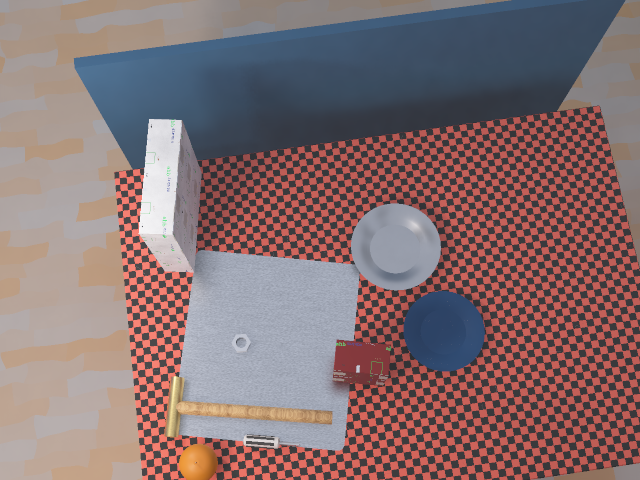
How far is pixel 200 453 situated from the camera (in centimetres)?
166.3

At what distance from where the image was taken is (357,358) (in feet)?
5.273

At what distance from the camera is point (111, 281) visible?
2.444 metres

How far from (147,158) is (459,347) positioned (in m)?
0.685

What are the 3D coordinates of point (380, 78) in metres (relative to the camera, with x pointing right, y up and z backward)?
(0.124, 0.332, -1.903)

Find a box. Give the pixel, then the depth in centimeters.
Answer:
[170,196], 156.6 centimeters

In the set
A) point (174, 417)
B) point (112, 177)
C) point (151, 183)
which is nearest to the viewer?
point (151, 183)

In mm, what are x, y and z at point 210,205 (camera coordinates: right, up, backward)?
(-219, 69, -1851)

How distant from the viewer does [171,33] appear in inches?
103.76

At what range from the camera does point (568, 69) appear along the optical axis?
6.560 feet

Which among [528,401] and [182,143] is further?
[528,401]

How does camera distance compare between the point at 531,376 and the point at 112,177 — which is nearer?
the point at 531,376

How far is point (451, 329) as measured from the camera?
1781 mm

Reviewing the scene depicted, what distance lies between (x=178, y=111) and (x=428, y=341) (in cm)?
69.4

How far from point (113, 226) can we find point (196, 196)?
74.8 cm

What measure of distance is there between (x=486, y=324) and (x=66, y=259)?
120.5cm

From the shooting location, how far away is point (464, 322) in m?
1.784

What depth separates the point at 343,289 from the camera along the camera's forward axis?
5.921 feet
